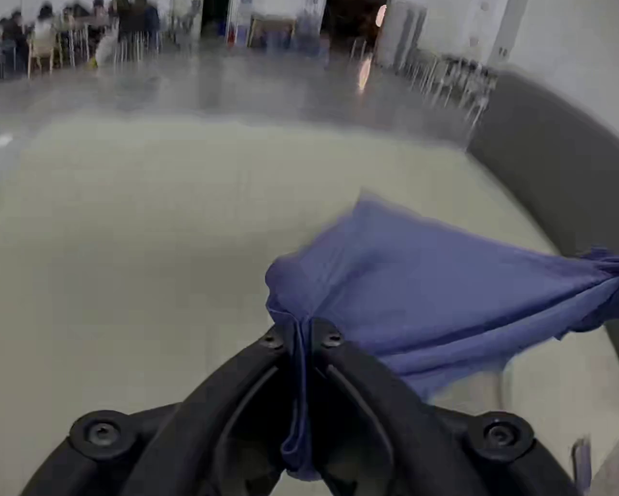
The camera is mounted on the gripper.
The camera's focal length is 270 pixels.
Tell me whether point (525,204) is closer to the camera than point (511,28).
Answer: Yes.
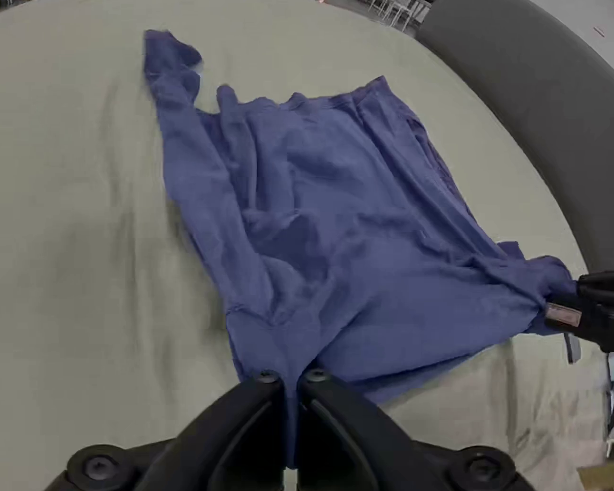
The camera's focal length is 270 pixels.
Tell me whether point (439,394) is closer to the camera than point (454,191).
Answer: Yes.
